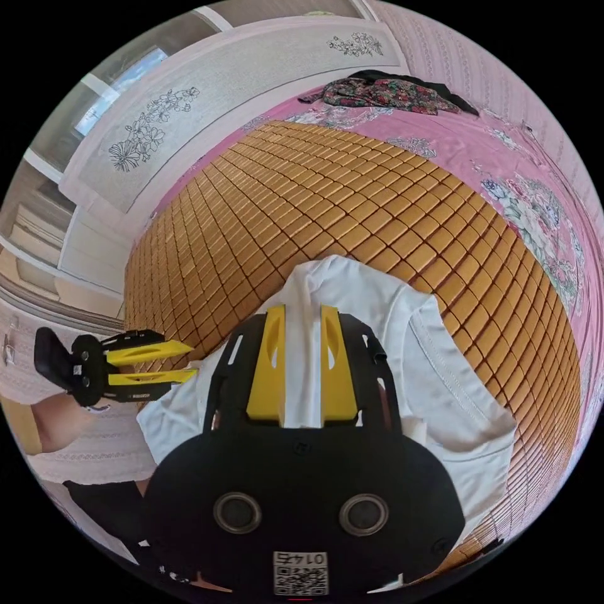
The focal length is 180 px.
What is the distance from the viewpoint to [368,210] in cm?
19.8

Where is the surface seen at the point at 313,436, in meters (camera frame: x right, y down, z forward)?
(0.003, 0.040, 0.046)

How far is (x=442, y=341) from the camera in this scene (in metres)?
0.133

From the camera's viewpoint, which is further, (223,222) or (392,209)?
(223,222)

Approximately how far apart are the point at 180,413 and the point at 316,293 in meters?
0.277

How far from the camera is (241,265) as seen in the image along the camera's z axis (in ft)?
0.788

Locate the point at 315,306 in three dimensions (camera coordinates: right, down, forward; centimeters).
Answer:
(1.3, -0.2, 17.7)

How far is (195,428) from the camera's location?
194 millimetres

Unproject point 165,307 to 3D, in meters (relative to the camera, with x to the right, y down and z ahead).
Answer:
(-0.273, 0.001, 0.288)

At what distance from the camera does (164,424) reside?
21.8 cm

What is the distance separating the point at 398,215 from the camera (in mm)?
184

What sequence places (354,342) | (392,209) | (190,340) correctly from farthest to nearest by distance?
(190,340)
(392,209)
(354,342)

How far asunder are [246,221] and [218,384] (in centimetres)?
27.0

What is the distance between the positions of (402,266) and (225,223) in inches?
11.70

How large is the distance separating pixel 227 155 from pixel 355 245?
545mm

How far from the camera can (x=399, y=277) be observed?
0.546 feet

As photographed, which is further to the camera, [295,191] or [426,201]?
[295,191]

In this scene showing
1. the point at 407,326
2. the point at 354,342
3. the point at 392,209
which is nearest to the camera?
the point at 354,342

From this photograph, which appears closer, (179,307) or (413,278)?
(413,278)

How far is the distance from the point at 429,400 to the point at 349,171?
0.324 meters

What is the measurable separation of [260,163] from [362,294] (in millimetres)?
381

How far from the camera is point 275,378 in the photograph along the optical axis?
7.0cm

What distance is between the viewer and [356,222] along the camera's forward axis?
0.199 meters
